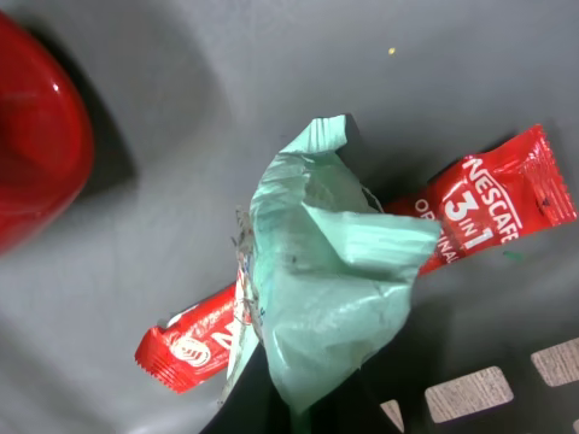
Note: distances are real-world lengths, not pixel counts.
point <357, 35> → point <471, 267> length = 81 millimetres
point <47, 368> distance to camera = 171 millimetres
camera proximity point <357, 35> vs point <426, 351> = point <357, 35>
dist point <95, 268> to point <56, 135> = 63 millimetres
lens-to-point <471, 267> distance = 127 millimetres
range to point <58, 282> = 150 millimetres
